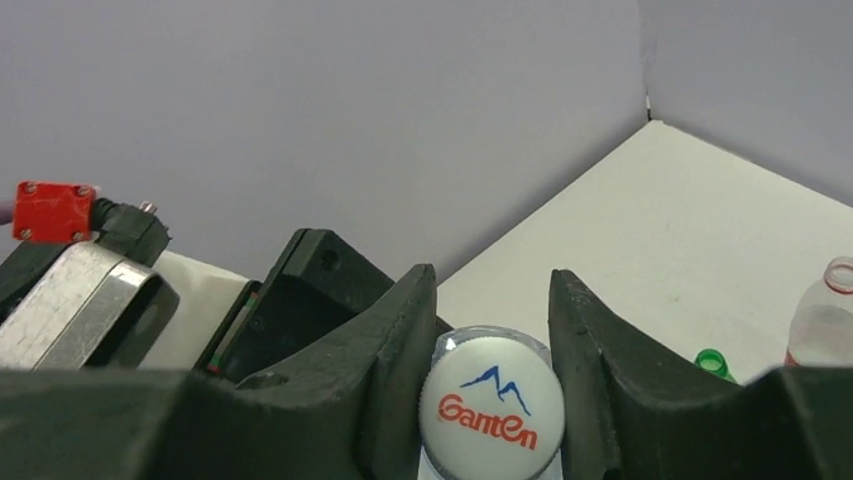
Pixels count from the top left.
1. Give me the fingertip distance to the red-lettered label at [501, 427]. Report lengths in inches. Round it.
2
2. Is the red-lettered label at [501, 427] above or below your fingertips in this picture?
below
